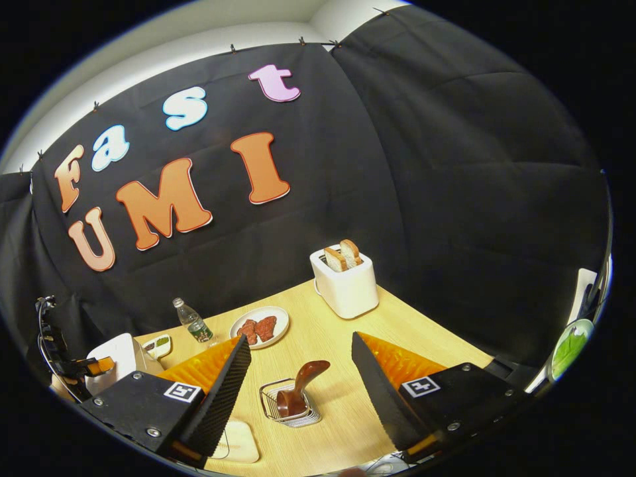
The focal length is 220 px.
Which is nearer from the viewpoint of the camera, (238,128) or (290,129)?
(238,128)

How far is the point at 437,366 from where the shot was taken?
3.14 inches

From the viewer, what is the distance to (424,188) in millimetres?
762

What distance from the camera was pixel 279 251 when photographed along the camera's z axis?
2.722 feet

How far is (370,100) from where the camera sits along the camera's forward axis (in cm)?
76.3

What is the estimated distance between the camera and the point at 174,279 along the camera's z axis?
0.706m

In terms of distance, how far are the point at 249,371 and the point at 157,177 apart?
0.795 metres

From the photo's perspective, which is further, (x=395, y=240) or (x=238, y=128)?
(x=395, y=240)

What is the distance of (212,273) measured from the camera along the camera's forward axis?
2.485ft

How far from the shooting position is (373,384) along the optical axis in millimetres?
87

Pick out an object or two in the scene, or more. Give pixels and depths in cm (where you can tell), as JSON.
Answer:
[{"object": "chopstick holder", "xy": [307, 419]}, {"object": "worktop", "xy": [326, 332], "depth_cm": 50.1}, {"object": "wooden spoon", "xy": [301, 387], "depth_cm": 21.9}]

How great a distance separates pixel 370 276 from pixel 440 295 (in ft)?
1.982

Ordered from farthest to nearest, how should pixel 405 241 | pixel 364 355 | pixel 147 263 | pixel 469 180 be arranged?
pixel 405 241, pixel 147 263, pixel 469 180, pixel 364 355

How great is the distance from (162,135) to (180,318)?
75.8 centimetres

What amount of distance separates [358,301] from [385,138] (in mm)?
776

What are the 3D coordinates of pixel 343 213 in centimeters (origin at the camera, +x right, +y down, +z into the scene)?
(10.8, -11.8, 88.4)

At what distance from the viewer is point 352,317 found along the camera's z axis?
512 mm

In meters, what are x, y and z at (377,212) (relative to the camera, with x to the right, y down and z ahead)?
(0.269, -0.130, 0.933)
